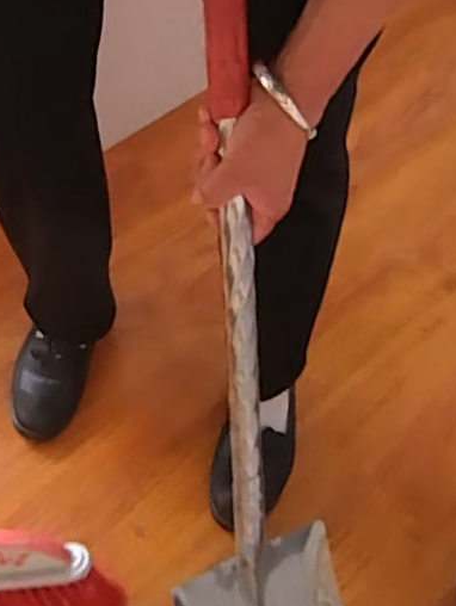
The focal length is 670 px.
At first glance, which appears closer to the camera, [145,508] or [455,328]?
[145,508]

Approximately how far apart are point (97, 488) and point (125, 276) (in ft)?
1.074

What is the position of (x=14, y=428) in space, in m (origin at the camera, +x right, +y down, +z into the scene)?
(-0.267, 0.158, 0.823)

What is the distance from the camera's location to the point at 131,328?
3.060 ft

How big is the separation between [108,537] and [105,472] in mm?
80

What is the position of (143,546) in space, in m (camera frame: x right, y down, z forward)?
(-0.096, 0.279, 0.752)

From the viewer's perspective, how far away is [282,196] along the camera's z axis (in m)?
0.482

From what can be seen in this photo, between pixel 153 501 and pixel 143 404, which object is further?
pixel 143 404

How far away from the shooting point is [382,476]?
2.687 feet

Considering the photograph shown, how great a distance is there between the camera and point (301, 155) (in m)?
0.475

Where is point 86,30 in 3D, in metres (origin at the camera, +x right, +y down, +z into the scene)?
(-0.114, -0.217, 0.544)

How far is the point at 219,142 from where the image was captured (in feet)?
1.545

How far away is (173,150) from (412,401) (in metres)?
0.554

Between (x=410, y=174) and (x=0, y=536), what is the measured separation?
863mm

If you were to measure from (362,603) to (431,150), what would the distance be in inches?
30.63

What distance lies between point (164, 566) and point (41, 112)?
497 millimetres

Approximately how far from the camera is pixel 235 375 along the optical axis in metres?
0.529

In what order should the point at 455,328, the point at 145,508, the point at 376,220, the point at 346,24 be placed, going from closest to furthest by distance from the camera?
1. the point at 346,24
2. the point at 145,508
3. the point at 455,328
4. the point at 376,220

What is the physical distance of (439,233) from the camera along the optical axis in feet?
3.502

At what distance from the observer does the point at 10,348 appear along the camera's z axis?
89.9cm

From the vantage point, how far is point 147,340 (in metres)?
0.923

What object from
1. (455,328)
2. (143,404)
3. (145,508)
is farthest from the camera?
(455,328)

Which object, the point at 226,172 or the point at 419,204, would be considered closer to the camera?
the point at 226,172
